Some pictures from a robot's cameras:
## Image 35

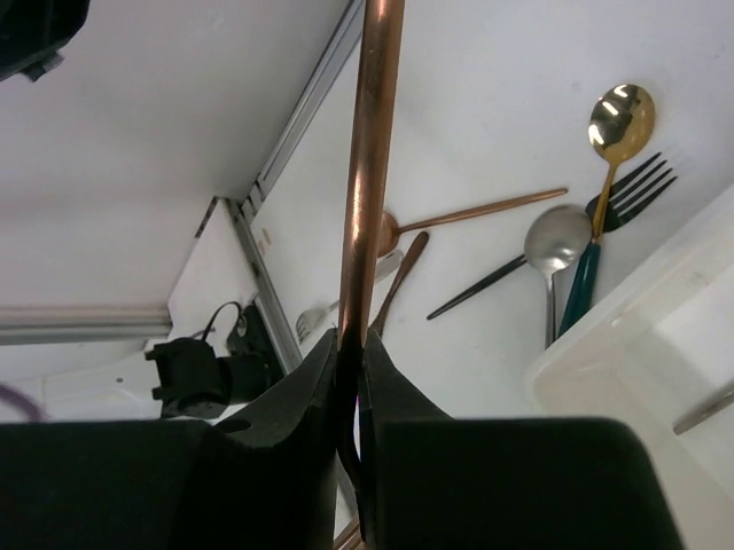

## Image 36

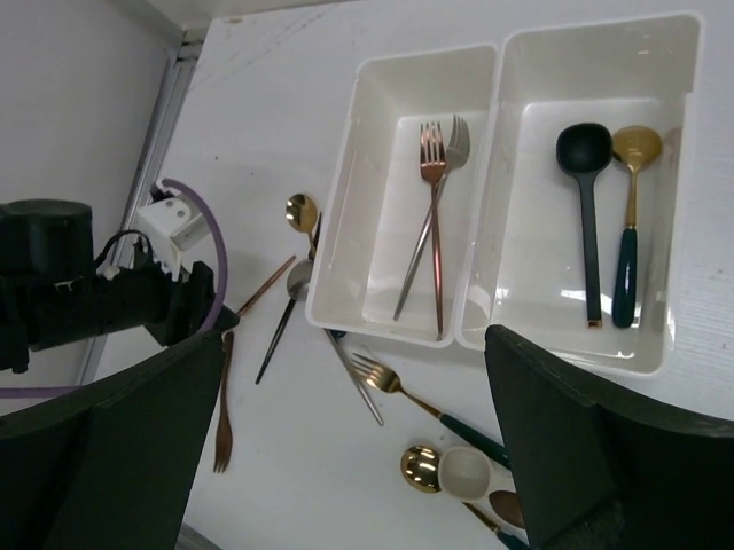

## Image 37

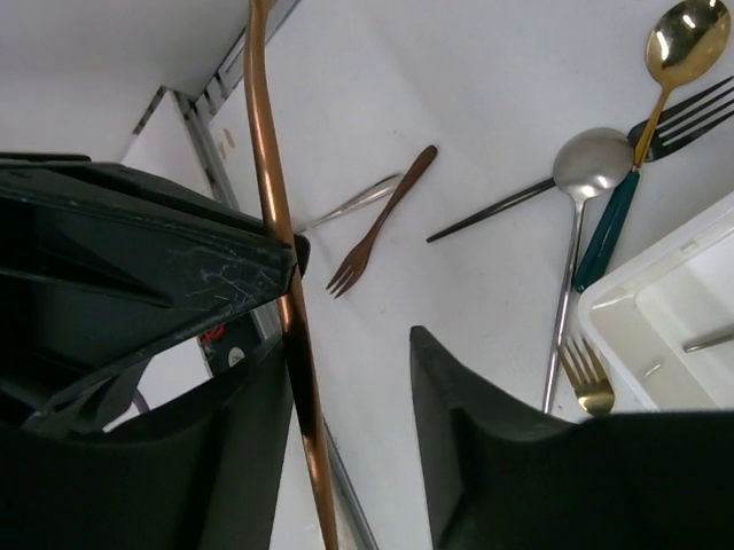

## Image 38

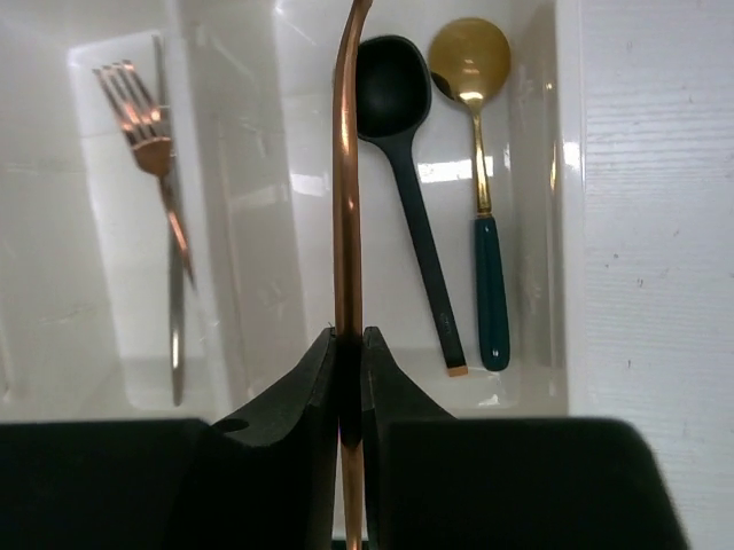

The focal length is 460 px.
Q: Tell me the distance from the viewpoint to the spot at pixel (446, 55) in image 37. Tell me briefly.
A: 371 mm or so.
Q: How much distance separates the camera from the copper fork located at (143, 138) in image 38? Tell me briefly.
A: Depth: 263 mm.
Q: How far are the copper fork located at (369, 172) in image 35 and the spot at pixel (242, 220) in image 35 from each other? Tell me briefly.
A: approx 642 mm
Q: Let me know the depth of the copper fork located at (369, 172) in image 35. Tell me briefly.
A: It's 111 mm away.
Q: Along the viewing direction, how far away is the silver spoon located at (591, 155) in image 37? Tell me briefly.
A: Maybe 295 mm.
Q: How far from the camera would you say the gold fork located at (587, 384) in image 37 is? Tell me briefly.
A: It's 304 mm away.
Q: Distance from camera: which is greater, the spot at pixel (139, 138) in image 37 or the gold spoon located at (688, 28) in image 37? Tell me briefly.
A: It would be the spot at pixel (139, 138) in image 37.
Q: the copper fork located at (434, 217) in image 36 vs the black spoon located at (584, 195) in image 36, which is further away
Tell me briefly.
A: That would be the copper fork.
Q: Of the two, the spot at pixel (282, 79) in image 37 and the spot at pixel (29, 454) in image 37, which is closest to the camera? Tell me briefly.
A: It looks like the spot at pixel (29, 454) in image 37 is nearer.
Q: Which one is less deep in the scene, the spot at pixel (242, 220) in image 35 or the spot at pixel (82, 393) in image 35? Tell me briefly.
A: The spot at pixel (82, 393) in image 35 is closer to the camera.
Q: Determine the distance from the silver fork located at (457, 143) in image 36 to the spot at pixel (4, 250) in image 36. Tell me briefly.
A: My estimate is 394 mm.
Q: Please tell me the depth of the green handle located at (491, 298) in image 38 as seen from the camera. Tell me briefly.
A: Looks like 235 mm.
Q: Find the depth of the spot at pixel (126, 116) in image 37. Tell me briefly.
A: It's 642 mm away.
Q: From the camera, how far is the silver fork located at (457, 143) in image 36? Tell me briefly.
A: Roughly 467 mm.
